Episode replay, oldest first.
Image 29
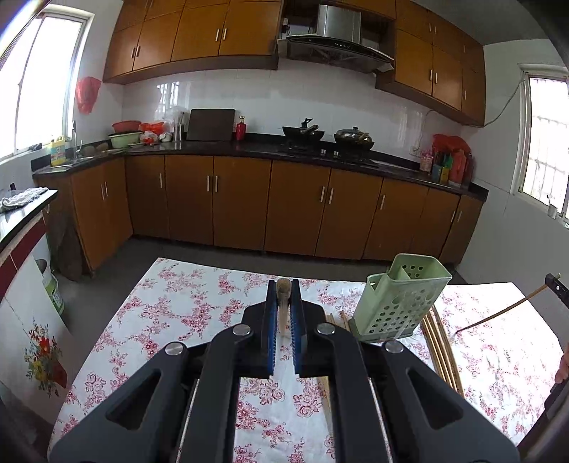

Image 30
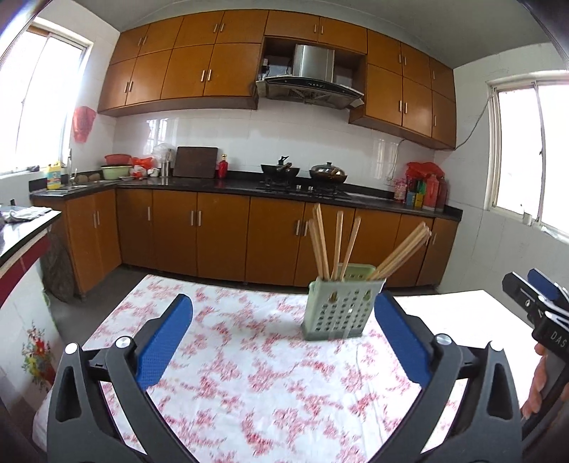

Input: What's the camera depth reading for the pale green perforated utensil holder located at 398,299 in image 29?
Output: 0.26 m.
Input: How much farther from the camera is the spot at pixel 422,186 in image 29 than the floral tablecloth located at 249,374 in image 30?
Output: 1.04 m.
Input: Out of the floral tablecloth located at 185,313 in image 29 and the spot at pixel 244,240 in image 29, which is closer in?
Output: The floral tablecloth located at 185,313 in image 29.
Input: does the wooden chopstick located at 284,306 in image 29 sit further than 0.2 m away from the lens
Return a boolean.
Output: False
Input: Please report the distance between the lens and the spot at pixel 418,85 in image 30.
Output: 1.40 m.
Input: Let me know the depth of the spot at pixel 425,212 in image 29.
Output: 1.41 m.
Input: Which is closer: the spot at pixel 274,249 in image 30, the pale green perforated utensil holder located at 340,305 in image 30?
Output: The pale green perforated utensil holder located at 340,305 in image 30.
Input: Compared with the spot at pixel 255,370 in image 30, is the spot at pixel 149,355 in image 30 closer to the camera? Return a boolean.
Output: True
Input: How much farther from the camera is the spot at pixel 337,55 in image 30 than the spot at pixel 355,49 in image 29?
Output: 0.39 m.
